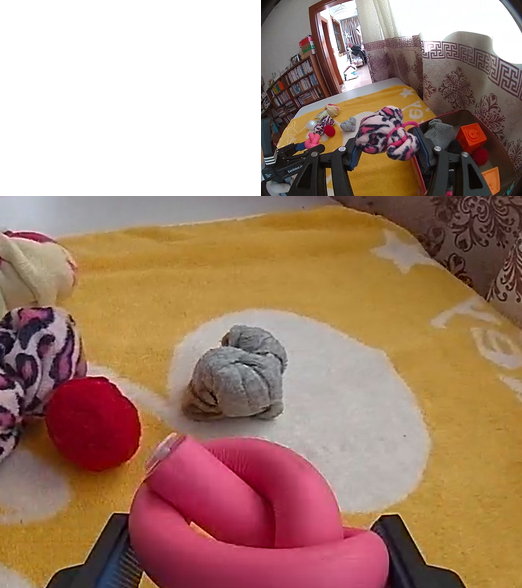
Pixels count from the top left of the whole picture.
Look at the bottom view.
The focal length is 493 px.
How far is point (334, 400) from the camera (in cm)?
26.3
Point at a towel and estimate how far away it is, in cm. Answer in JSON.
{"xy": [409, 282], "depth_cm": 38.7}
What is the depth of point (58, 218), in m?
0.386
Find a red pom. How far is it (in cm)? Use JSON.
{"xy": [93, 423], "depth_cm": 18.3}
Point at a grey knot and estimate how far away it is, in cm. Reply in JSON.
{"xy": [241, 374], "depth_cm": 21.2}
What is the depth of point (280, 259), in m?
0.374
